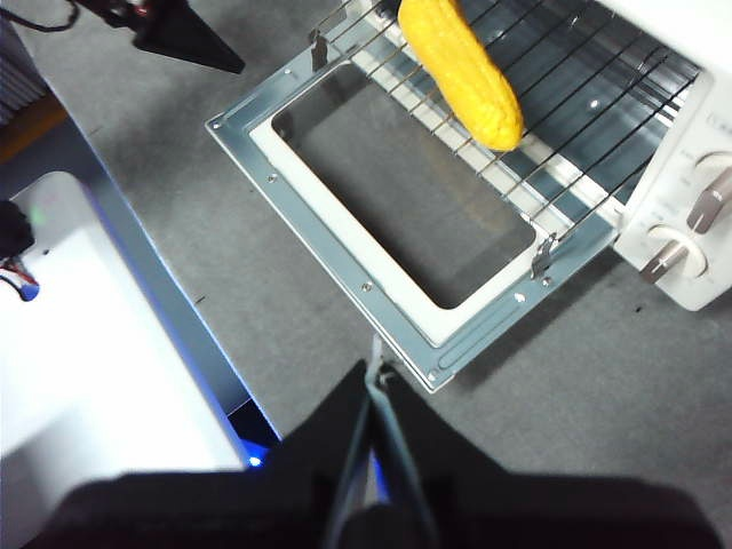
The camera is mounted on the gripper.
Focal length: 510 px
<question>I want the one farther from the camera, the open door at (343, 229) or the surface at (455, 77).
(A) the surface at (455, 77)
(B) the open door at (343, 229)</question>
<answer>(B)</answer>
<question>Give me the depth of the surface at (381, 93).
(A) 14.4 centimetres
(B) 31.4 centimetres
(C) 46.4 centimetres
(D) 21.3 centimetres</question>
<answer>(C)</answer>
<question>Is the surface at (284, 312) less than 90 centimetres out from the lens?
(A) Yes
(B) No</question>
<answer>(A)</answer>
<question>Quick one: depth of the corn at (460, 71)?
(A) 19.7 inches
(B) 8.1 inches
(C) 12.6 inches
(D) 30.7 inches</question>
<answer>(C)</answer>
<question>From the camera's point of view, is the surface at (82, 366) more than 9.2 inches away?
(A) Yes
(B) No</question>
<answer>(A)</answer>
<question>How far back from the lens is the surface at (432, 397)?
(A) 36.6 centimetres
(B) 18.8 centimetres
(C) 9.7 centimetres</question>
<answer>(A)</answer>
